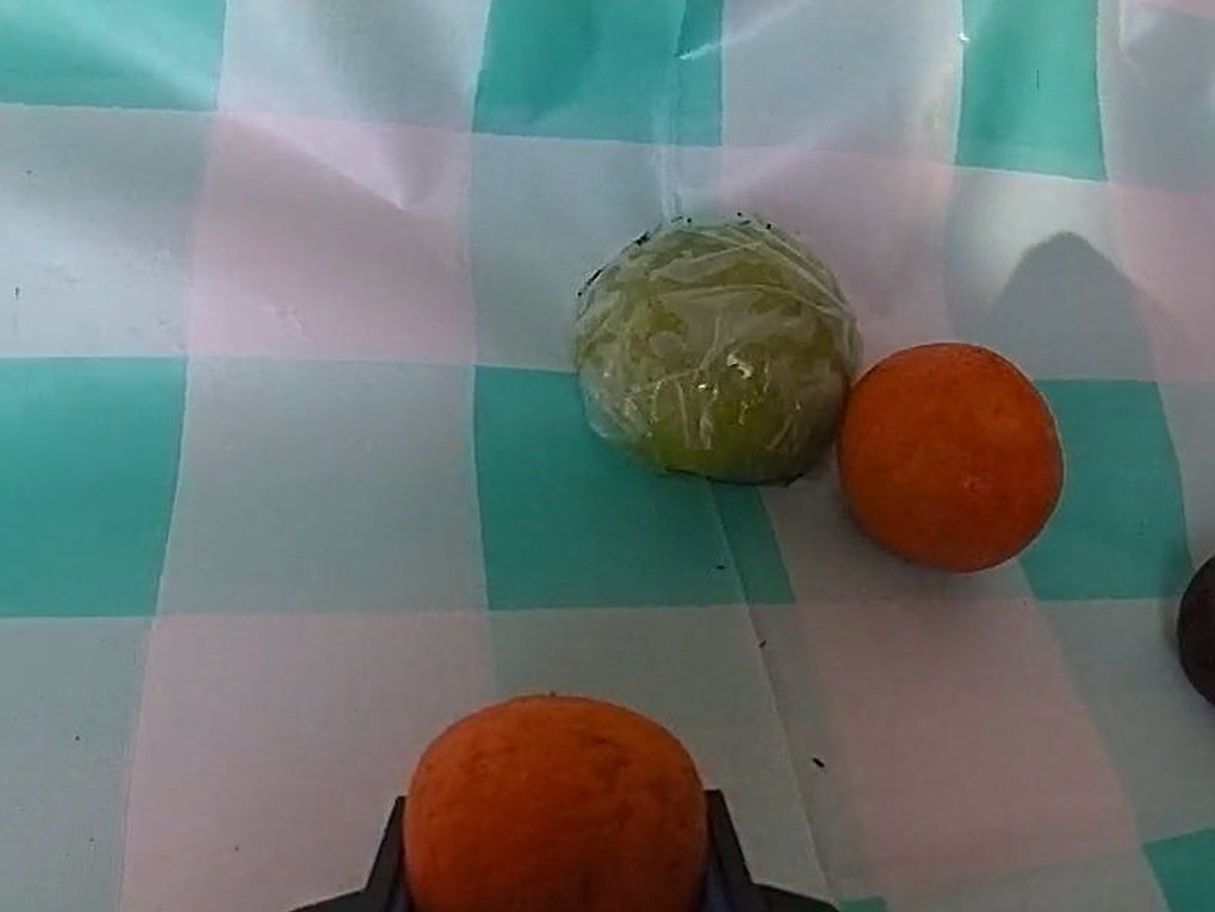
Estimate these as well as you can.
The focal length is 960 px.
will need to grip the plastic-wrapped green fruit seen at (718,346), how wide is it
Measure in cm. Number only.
5.5
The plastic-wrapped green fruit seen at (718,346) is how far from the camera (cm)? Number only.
16.6
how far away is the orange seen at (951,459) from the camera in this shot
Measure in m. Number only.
0.160
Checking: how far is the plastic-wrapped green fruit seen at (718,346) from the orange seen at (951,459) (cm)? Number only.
4.7
